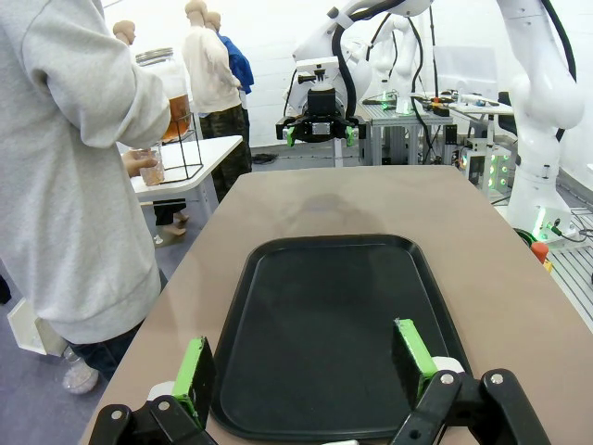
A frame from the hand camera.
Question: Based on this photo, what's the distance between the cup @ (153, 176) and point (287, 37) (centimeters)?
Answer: roughly 302.1 cm

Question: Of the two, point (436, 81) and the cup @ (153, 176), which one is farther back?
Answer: The farther one is point (436, 81).

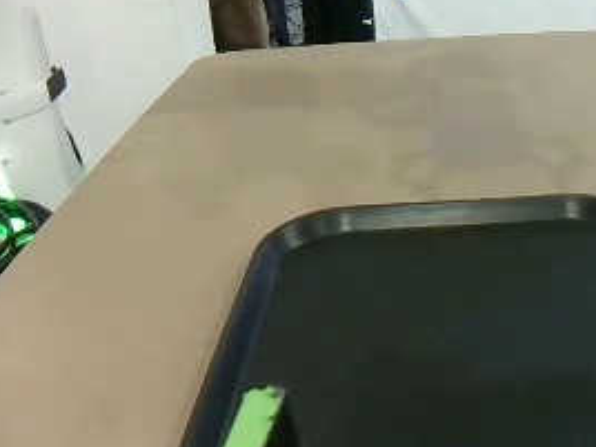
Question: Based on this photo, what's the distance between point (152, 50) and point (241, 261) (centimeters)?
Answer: roughly 154.6 cm

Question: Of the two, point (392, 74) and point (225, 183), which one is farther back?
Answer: The farther one is point (392, 74).

